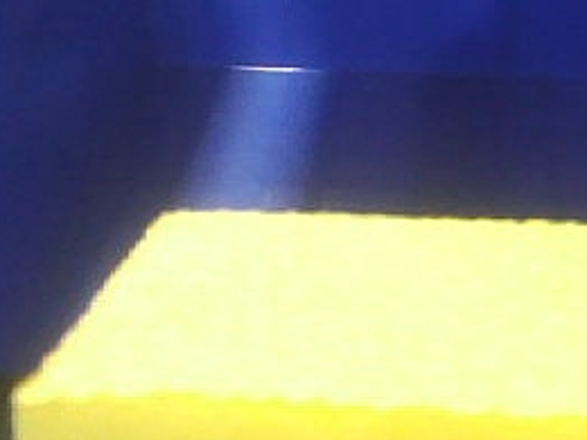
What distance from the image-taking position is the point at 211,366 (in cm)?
7.9

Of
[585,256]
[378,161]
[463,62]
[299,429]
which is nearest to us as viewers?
[299,429]

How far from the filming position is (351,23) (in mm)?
676

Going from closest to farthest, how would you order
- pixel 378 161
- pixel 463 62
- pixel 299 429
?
1. pixel 299 429
2. pixel 378 161
3. pixel 463 62

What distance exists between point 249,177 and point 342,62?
0.402 ft

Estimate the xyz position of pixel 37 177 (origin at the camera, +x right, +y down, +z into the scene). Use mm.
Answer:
(-118, -20, 528)

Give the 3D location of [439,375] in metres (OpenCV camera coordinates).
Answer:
(0.010, 0.011, 0.078)

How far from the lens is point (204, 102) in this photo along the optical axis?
675 mm

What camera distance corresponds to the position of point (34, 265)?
0.525m

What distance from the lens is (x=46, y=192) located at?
53.8 cm

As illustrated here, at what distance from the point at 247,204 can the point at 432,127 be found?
4.90 inches

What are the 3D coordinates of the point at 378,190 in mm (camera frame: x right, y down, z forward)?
(45, -16, 597)

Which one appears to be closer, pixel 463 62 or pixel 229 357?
pixel 229 357

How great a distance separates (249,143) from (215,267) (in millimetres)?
545

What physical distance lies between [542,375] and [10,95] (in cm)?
44.5

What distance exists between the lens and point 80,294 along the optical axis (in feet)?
1.752

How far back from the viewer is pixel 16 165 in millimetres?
505

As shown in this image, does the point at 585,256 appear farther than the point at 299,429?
Yes

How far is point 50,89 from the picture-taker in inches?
21.36

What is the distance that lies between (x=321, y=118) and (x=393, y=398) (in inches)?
23.10

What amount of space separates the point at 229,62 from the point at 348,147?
0.396 ft

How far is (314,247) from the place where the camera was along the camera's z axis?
99 mm
